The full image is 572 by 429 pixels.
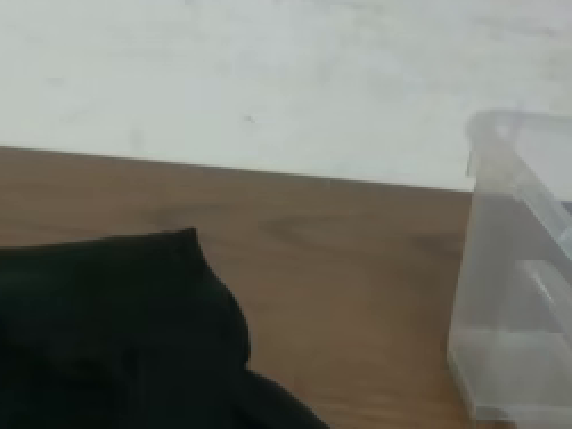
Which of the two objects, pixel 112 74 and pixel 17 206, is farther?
pixel 112 74

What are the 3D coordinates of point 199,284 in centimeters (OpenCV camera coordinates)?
(-4.7, 3.8, 40.2)

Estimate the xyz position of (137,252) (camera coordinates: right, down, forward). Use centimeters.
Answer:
(-8.3, 2.1, 41.0)

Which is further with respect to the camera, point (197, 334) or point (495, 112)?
point (495, 112)

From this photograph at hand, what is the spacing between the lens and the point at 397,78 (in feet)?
2.024

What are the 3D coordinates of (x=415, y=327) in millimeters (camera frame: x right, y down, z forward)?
(79, 69, 451)

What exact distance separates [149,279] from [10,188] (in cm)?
20.6

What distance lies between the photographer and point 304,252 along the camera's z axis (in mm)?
518

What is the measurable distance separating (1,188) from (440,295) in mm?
323

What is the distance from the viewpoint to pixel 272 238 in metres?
0.528

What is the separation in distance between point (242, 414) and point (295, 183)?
33.3 cm

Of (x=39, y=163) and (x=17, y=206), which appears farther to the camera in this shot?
(x=39, y=163)

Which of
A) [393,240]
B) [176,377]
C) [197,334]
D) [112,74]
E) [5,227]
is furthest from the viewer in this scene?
[112,74]

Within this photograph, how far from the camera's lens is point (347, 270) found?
1.651ft

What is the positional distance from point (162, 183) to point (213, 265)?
127 mm

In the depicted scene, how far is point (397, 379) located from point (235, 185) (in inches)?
9.79

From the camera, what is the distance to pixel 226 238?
519 millimetres

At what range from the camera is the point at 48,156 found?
599mm

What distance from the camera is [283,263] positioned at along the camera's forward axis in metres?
0.498

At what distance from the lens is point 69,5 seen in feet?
1.881

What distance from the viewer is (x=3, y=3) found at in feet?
1.865

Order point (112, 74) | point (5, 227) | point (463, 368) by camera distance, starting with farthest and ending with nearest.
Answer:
point (112, 74) > point (5, 227) > point (463, 368)

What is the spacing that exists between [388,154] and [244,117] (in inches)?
5.00
